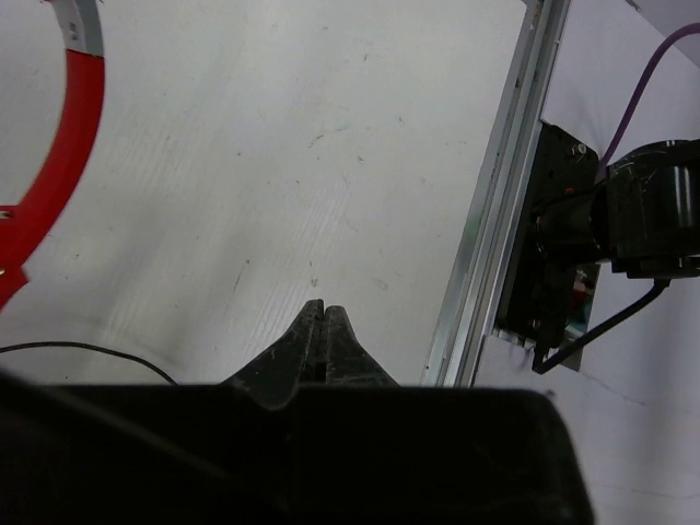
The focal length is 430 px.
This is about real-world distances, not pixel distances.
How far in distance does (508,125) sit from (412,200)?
0.440 ft

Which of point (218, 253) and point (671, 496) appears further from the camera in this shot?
point (671, 496)

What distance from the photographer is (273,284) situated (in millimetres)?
290

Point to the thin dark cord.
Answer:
[77,345]

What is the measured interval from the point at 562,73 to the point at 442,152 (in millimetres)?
175

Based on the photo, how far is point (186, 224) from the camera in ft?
0.891

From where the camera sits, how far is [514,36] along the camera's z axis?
40.0 cm

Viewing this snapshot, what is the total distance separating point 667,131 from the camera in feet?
1.571

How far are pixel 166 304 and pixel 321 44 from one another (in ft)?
0.715

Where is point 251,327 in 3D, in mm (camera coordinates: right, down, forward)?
(-59, 40, 282)

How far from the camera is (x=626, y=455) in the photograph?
1.360ft

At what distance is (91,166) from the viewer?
253 mm

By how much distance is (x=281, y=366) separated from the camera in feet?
0.295

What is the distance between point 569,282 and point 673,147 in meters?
0.155

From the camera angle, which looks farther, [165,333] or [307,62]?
[307,62]

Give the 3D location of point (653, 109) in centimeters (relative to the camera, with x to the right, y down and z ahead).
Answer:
(34.7, -17.4, 47.2)

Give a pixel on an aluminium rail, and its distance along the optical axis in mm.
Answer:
(492, 219), 374 mm

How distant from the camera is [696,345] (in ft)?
1.560

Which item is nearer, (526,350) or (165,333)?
(165,333)

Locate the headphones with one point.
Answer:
[68, 152]
